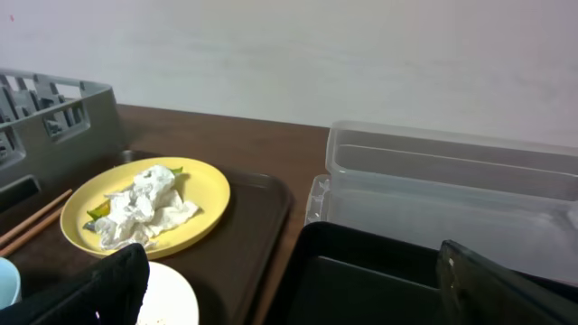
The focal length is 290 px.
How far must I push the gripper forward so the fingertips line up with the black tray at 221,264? 15.2 cm
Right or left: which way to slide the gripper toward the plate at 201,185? Left
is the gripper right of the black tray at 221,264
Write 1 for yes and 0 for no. 1
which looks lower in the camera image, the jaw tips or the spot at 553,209 The jaw tips
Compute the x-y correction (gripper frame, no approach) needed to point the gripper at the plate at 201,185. 11.5 cm left, 12.2 cm down
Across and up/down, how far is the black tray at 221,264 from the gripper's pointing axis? 6.6 cm left, 14.6 cm down
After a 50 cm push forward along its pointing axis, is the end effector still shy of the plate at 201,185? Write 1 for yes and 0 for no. 0
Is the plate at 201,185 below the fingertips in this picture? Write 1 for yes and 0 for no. 0
